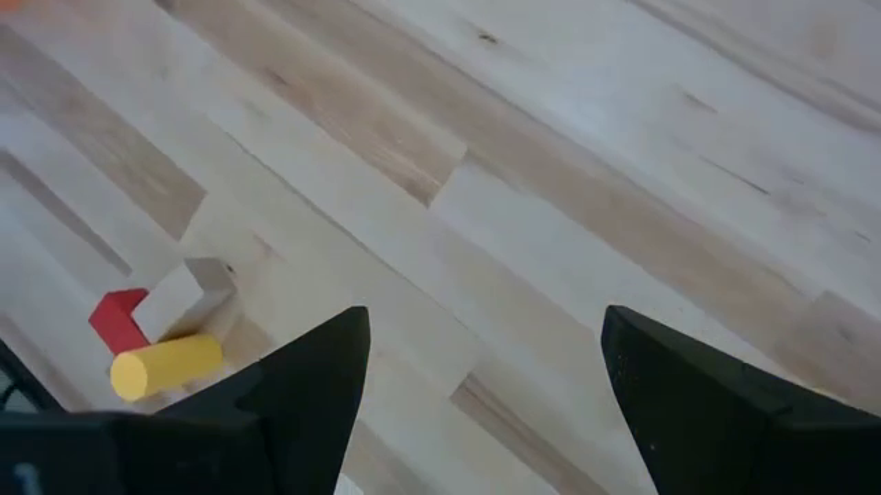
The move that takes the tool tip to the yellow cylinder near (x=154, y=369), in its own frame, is 18.8 centimetres left, 10.6 centimetres down and 13.1 centimetres forward.
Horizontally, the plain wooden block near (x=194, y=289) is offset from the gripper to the left.
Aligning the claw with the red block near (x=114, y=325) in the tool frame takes 24.2 centimetres left and 10.1 centimetres down.
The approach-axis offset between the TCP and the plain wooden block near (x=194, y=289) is 16.8 centimetres.
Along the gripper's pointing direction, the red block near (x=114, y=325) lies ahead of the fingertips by 17.6 centimetres.
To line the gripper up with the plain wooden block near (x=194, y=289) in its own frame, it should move 17.5 centimetres left and 6.9 centimetres down.
